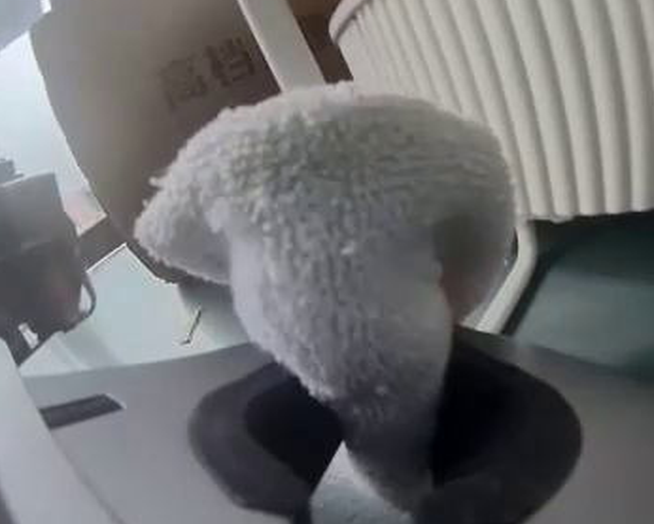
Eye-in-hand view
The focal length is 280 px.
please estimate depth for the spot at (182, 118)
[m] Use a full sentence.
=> The distance between the lens and the spot at (182, 118) is 0.388 meters.
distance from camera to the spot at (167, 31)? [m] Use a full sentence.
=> The depth of the spot at (167, 31) is 0.331 meters.
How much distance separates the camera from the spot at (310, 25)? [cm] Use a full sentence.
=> The z-distance from the camera to the spot at (310, 25) is 40.0 centimeters.
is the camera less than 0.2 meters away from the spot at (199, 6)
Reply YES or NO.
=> NO.
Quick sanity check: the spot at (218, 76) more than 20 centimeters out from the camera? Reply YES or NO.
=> YES.
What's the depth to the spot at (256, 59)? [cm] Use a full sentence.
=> The spot at (256, 59) is at a depth of 39.2 centimeters.
